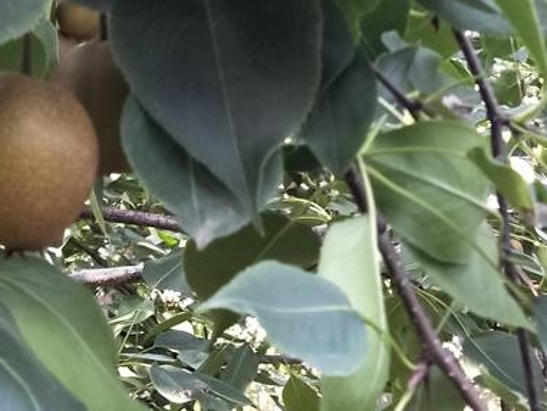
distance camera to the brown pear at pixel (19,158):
0.693m
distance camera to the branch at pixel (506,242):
0.829m
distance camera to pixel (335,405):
0.701m
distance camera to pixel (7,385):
0.676m
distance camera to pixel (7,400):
0.673m
